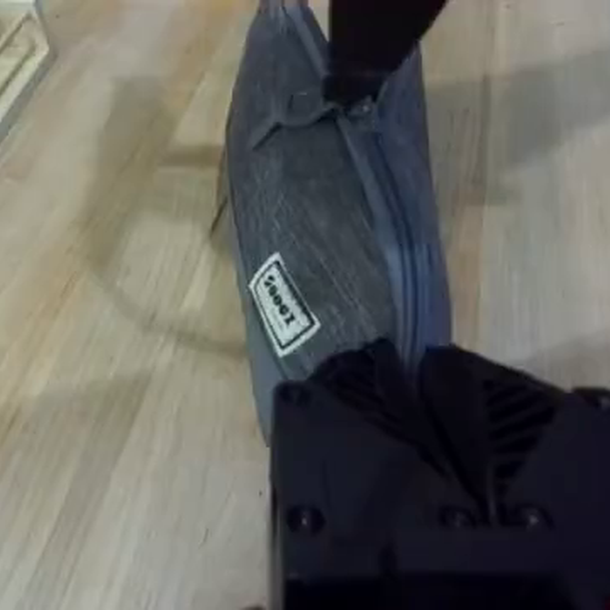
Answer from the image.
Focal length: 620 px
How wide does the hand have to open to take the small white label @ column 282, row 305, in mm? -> 19 mm
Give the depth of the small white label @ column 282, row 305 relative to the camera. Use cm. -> 23.4 cm
